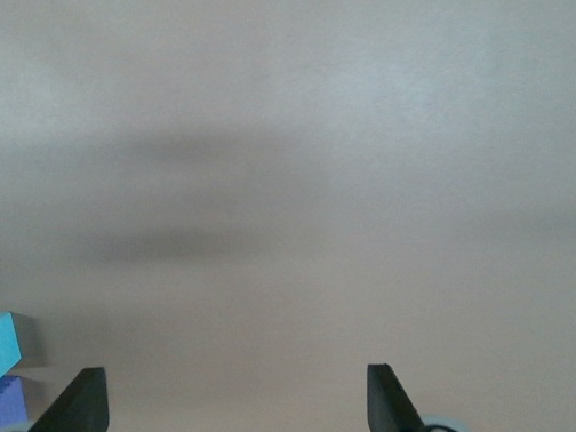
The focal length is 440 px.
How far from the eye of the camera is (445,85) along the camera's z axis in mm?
429

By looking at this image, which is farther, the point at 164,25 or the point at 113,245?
the point at 113,245

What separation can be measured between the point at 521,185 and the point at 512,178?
0.039 ft

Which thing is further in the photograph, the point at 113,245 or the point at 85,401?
the point at 113,245

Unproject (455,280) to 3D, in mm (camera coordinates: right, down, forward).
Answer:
(176, 68, 473)

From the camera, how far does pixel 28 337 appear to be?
493 millimetres

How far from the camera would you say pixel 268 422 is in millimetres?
514

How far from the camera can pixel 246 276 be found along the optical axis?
18.65 inches

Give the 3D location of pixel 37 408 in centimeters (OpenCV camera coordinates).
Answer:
(-30.0, 23.0, 51.4)

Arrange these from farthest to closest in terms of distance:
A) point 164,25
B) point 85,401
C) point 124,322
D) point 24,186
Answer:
point 124,322 > point 24,186 > point 164,25 > point 85,401

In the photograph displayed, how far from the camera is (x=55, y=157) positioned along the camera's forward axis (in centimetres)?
44.6

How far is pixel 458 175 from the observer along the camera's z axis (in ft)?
1.469

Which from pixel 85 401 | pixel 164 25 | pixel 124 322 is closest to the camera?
pixel 85 401

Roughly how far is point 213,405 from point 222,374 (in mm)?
42

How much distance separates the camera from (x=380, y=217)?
1.503 feet

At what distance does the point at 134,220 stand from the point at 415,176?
0.962ft

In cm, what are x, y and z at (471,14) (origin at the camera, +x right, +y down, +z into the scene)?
(17.1, -18.8, 41.4)

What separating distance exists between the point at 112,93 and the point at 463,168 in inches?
14.09

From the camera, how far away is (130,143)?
0.442 metres

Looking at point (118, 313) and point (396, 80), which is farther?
point (118, 313)

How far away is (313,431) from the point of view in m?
0.516

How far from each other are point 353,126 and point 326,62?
2.63 inches

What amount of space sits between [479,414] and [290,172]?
0.348m
